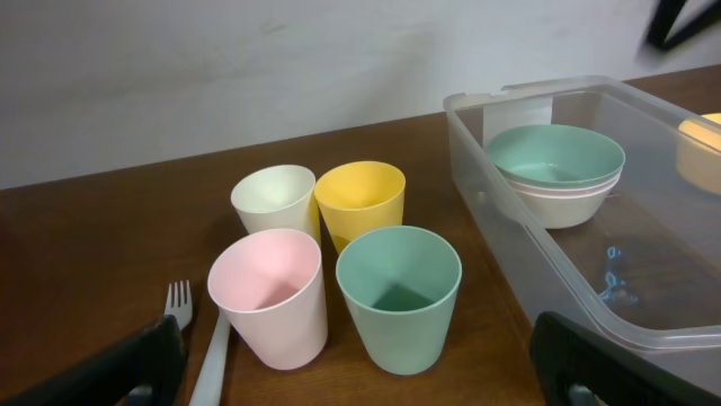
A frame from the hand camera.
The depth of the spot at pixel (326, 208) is 29.3cm.
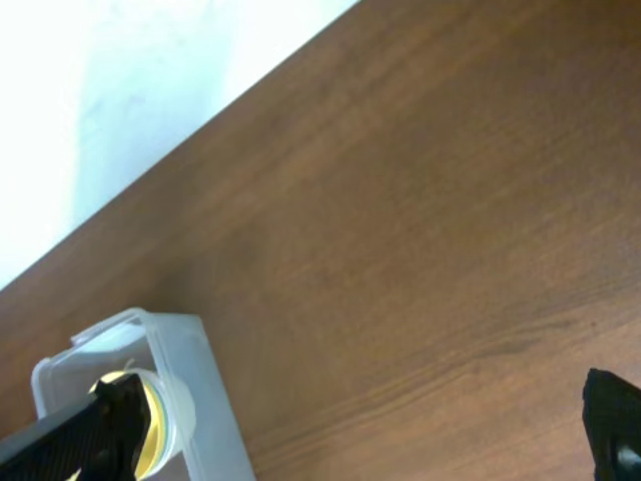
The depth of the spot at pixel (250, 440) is 50.1cm.
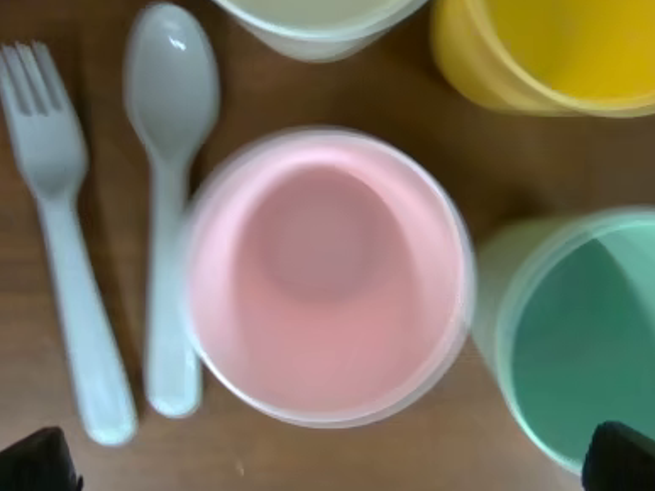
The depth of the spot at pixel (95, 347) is 22.5cm.
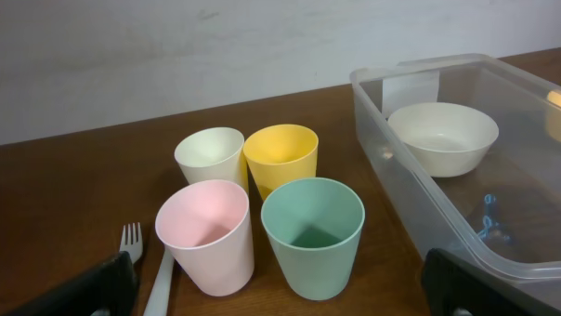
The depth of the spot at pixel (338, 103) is 55.6cm.
